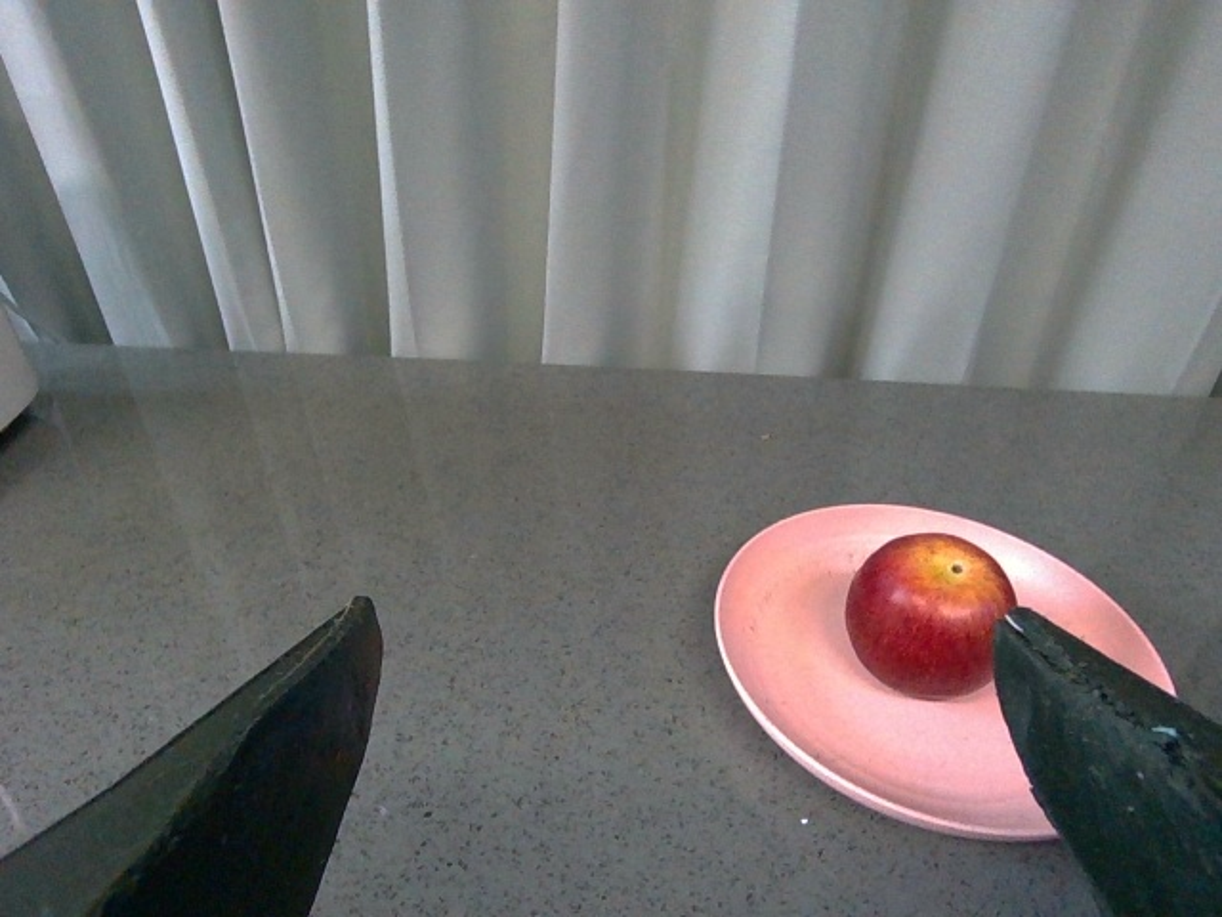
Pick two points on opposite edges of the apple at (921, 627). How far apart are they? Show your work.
Physical size ≈ 8.0 cm
Edge pixels: (901, 690), (952, 536)
Size in the image = √((952 − 901)² + (690 − 536)²) = 162 px
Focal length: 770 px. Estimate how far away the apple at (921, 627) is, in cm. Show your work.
Depth = focal length × physical size / size in the image = 770 × 8.0 / 162 = 38.0 cm
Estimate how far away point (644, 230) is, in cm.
67.6
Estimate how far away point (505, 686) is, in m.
0.40
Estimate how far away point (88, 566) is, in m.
0.48
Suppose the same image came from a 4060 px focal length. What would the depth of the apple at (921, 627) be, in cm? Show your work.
Depth = focal length × physical size / size in the image = 4060 × 8.0 / 162 = 200.5 cm
